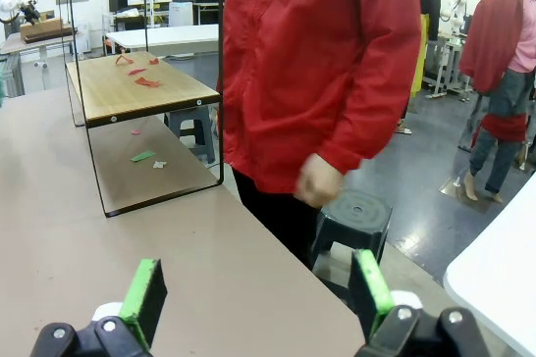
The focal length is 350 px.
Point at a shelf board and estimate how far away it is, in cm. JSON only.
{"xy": [130, 182], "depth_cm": 60.6}
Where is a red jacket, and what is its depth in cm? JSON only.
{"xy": [324, 27], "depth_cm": 52.7}
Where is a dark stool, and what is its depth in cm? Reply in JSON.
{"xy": [354, 222], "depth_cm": 121.9}
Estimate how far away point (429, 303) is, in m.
1.322
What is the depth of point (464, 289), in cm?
39.5
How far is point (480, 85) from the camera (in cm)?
179.4
